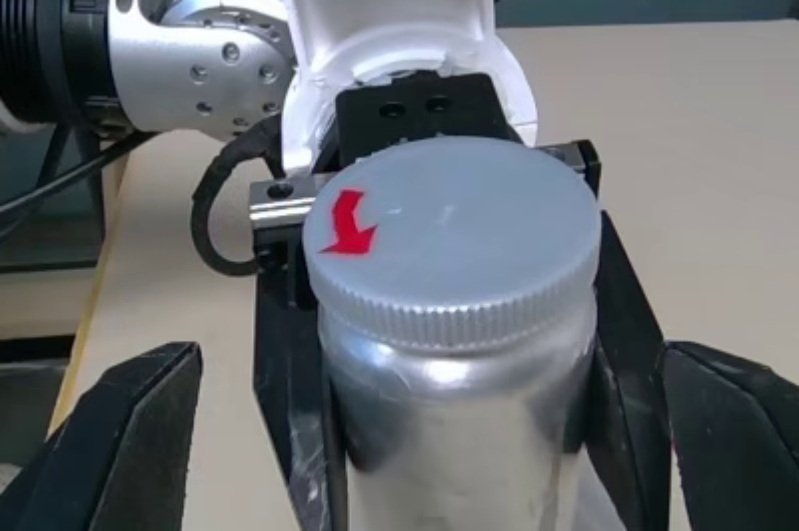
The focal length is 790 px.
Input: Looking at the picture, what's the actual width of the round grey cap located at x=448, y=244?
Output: My estimate is 4.6 cm.
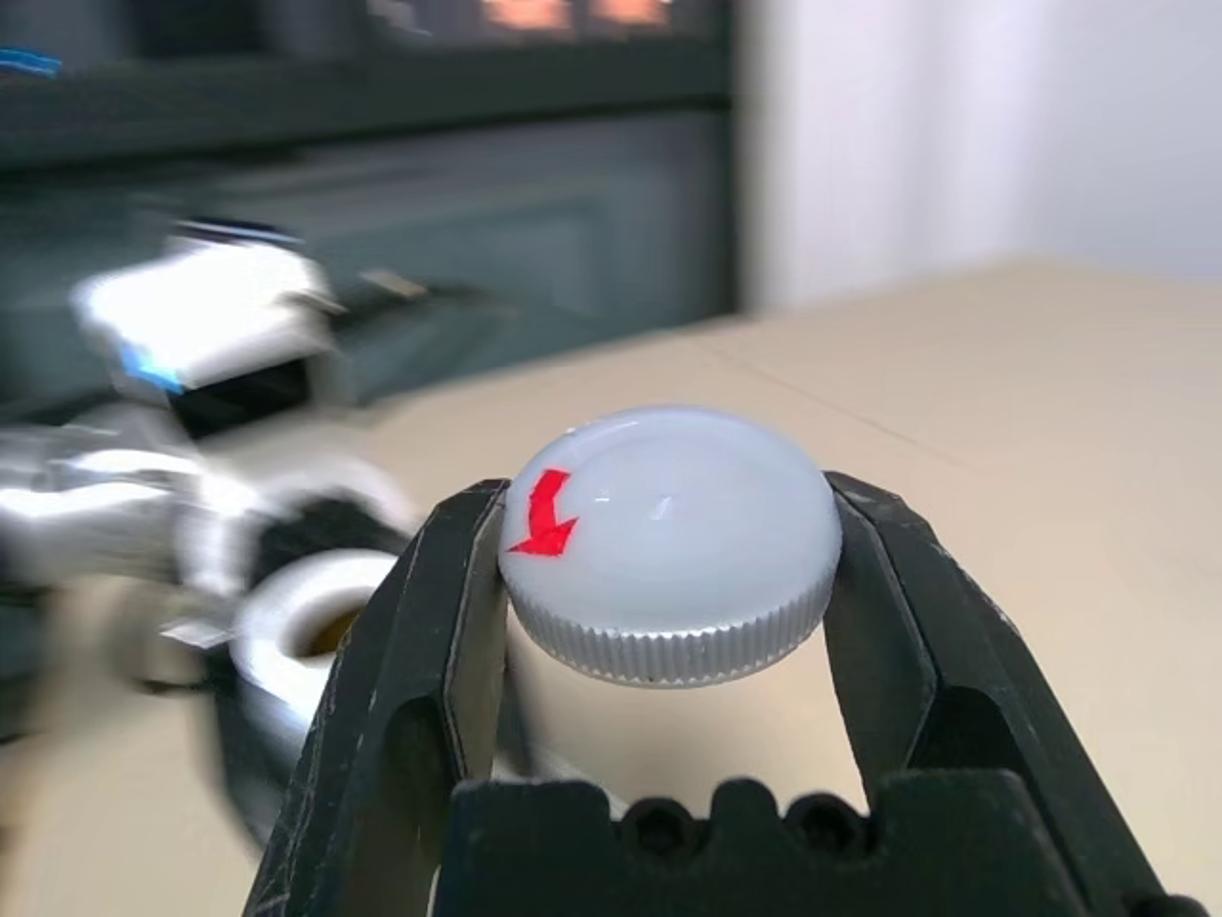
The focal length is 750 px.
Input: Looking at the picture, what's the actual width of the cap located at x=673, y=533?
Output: My estimate is 4.9 cm.
